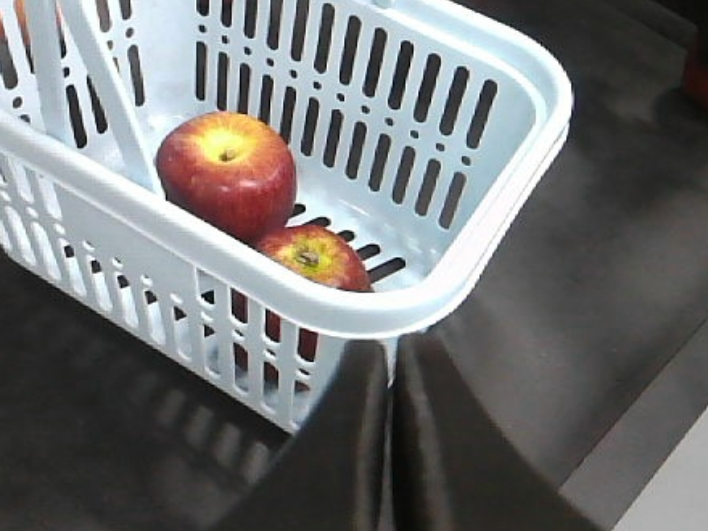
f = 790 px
sensor-to-spot at [341, 42] distance: 0.42 m
farther from lens, the spot at [345, 398] or the spot at [192, 164]: the spot at [192, 164]
3D dist the spot at [646, 103] to the spot at [390, 126]: 0.28 m
range the spot at [341, 42] to the spot at [345, 398]: 0.34 m
the spot at [646, 103] depth from viewpoint: 0.61 m
